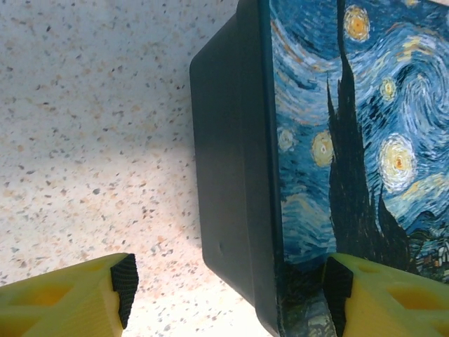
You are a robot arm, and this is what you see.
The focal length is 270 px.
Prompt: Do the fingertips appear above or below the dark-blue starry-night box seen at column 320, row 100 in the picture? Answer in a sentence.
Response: The fingertips appear below the dark-blue starry-night box seen at column 320, row 100 in the picture.

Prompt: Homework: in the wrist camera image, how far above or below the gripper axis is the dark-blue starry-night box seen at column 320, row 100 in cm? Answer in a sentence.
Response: Moving 5.2 centimetres up aligns it.

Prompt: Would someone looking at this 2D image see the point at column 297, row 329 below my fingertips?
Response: Yes.

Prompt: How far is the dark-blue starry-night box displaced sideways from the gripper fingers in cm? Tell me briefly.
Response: 2.9 centimetres to the right or so.

